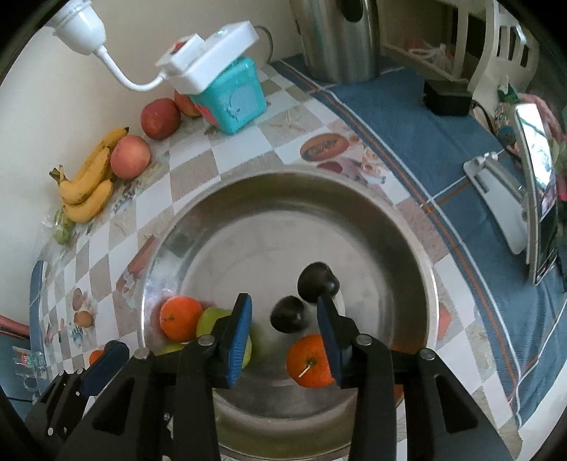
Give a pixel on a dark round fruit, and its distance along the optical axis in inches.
(288, 315), 5.3 in

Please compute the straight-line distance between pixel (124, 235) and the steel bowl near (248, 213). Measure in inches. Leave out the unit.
7.4

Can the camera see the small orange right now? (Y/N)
Y

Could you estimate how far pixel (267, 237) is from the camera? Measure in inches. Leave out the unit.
7.2

